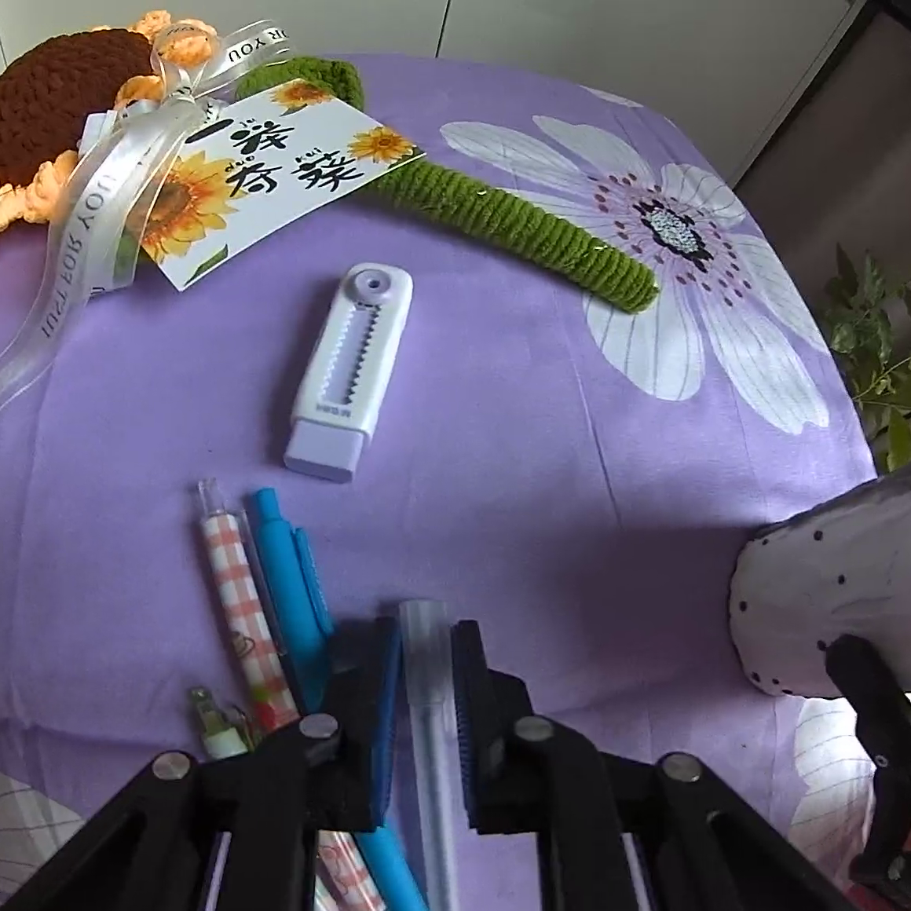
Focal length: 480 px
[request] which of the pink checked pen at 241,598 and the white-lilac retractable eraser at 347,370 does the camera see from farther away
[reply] white-lilac retractable eraser
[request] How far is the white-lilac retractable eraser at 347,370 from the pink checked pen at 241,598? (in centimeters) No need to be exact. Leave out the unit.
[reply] 7
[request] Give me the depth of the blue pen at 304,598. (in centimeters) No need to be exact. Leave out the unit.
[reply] 12
